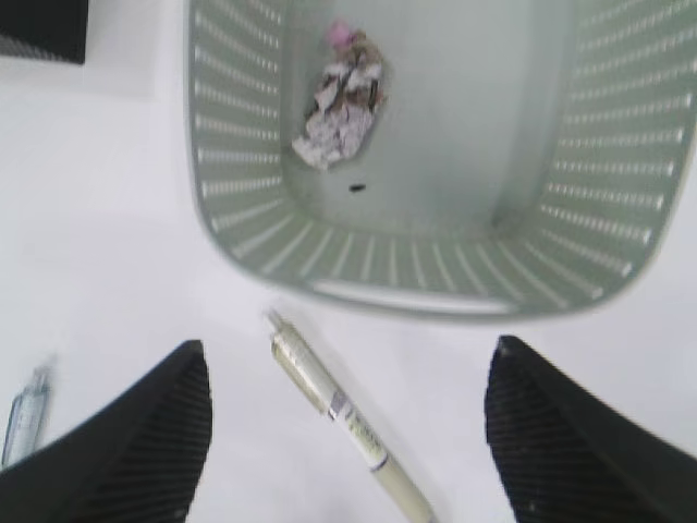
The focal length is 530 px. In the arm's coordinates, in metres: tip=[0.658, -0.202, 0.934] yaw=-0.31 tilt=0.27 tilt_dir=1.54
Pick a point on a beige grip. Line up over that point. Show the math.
Beige grip: at (390, 474)
Where the gripper would land: (359, 265)
Offset right in the picture: about 0.013 m
Offset up in the picture: about -0.110 m
Picture right, in the arm's axes = (cos(yaw), sin(yaw)) = (cos(-0.31), sin(-0.31)) = (0.952, -0.305)
Picture up, in the arm's axes = (-sin(yaw), cos(yaw)) = (0.305, 0.952)
Move = offset right * picture right + offset up * picture up = 0.013 * (0.952, -0.305) + (-0.110) * (0.305, 0.952) = (-0.021, -0.109) m
Goal = tip + move = (0.658, -0.202) + (-0.021, -0.109) = (0.637, -0.311) m
Length of the move = sqrt((-0.021)^2 + (-0.109)^2) = 0.111 m
Lined up to begin with (within 0.02 m)? 0.111 >= 0.02, so no
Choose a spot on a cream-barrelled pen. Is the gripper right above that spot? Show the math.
Cream-barrelled pen: at (294, 354)
Where the gripper would land: (359, 265)
Offset right in the picture: about -0.033 m
Offset up in the picture: about -0.051 m
Picture right, in the arm's axes = (cos(yaw), sin(yaw)) = (cos(-0.31), sin(-0.31)) = (0.952, -0.305)
Picture up, in the arm's axes = (-sin(yaw), cos(yaw)) = (0.305, 0.952)
Move = offset right * picture right + offset up * picture up = -0.033 * (0.952, -0.305) + (-0.051) * (0.305, 0.952) = (-0.047, -0.038) m
Goal = tip + move = (0.658, -0.202) + (-0.047, -0.038) = (0.611, -0.240) m
Length of the move = sqrt((-0.047)^2 + (-0.038)^2) = 0.060 m
Lined up (within 0.02 m)? 0.060 >= 0.02, so no
